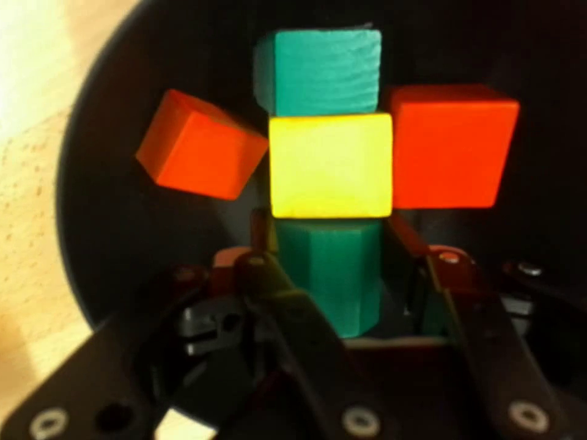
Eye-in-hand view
<question>Tell me the distance between the camera and point (149, 123). Reply in plain English.</question>
<answer>146 mm, roughly.</answer>
<question>Judging from the image, how far is the red block at (451, 155) from the orange block at (210, 153)? Reply in plain English.</question>
<answer>My estimate is 78 mm.</answer>
<question>what is distance of the orange block at (210, 153) to the camera
Reply in plain English.</question>
<answer>147 mm.</answer>
<question>need distance point (200, 88) to the wood-grained green block at (328, 73)
Reply in plain English.</question>
<answer>About 49 mm apart.</answer>
<question>Estimate the camera's range to the red block at (451, 155). Reply in plain English.</question>
<answer>It's roughly 149 mm from the lens.</answer>
<question>Tell me which of point (146, 247) and the wood-grained green block at (328, 73) is more distant from the lens. Reply in plain English.</question>
<answer>My answer is point (146, 247).</answer>
<question>What's the camera depth reading for the green prism at (340, 282)? Reply in plain English.</question>
<answer>It's roughly 148 mm from the lens.</answer>
